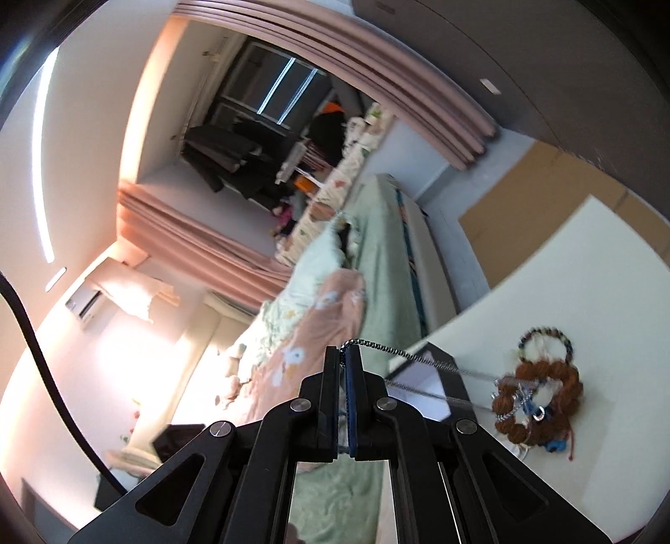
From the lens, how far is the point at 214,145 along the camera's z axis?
1817mm

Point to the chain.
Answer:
[405, 355]

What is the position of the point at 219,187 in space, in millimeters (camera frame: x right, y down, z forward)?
(-1044, -885, 1965)

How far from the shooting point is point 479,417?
0.782 ft

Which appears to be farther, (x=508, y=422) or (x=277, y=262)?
(x=277, y=262)

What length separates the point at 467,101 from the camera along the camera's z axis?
1058 mm

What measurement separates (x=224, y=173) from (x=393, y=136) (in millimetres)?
1431

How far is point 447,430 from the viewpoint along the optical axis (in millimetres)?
66

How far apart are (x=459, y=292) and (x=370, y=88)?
116.0cm

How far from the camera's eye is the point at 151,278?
2.015 m

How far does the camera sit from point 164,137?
5.770ft

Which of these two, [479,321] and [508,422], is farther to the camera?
[479,321]

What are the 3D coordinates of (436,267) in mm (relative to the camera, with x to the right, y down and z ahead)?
(391, -84, 978)

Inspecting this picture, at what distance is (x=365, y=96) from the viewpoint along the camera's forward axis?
54.34 inches

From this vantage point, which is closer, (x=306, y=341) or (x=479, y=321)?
(x=479, y=321)

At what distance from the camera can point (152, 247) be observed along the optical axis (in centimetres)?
205.1

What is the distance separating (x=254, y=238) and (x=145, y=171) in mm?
1400

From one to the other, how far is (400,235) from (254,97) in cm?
237.0
